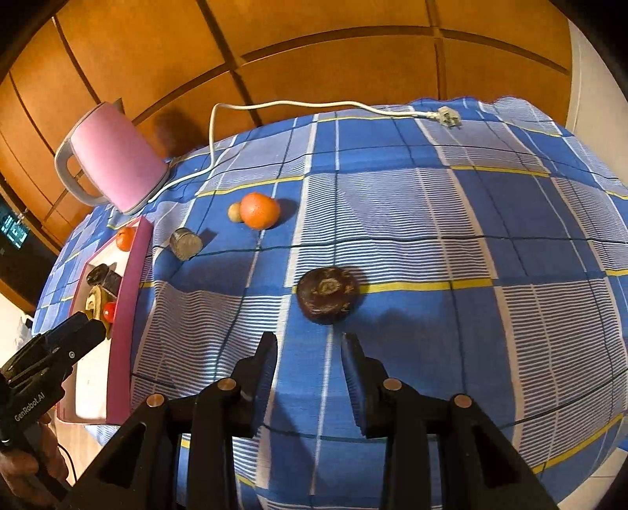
- pixel (123, 261) compared to the checked cloth seen at (393, 204), nearer: the checked cloth seen at (393, 204)
- distance camera to the dark round fruit seen at (328, 294): 16.1 cm
- viewer distance to pixel (239, 178): 31.5 cm
- pixel (138, 166) to pixel (323, 293) depth separation: 17.5 cm
- pixel (146, 245) depth from viewpoint: 28.9 cm
- Euclidean distance pixel (123, 261) to pixel (146, 245): 6.9 cm
- lens-to-pixel (303, 292) distance: 16.9 cm
- range to pixel (336, 470): 11.1 cm
